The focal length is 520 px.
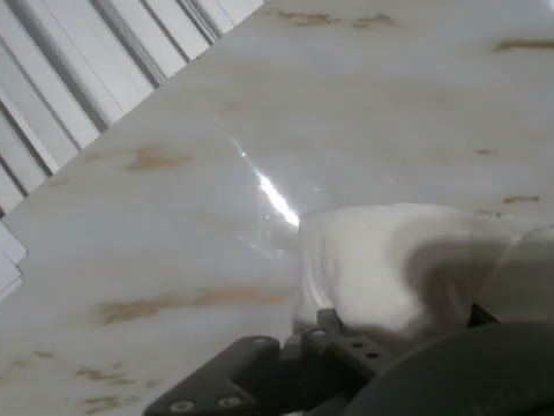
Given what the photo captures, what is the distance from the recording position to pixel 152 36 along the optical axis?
1.134 ft

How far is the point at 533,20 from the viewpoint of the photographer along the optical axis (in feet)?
1.034

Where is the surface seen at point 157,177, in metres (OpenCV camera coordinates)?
(-0.076, -0.020, 0.341)

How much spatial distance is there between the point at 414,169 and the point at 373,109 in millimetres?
46

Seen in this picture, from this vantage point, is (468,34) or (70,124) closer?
(468,34)

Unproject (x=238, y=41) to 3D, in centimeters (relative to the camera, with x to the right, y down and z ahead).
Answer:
(-2.5, -10.7, 33.8)

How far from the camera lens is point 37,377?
34.3 centimetres

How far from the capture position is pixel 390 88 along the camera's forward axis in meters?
0.325

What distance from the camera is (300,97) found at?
33.2cm

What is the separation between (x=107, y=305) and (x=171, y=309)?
41 mm

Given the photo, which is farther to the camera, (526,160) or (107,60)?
(107,60)

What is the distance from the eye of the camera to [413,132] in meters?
0.322

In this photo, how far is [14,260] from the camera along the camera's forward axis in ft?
1.144

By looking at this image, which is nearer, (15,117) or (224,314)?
(224,314)

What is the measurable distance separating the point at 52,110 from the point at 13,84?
0.032 m

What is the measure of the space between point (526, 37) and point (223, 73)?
19.1cm

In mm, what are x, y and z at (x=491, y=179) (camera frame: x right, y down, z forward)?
(132, -18, 315)

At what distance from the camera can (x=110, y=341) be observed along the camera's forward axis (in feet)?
1.112

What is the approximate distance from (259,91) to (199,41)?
0.169 ft

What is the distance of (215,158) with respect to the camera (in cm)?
33.7
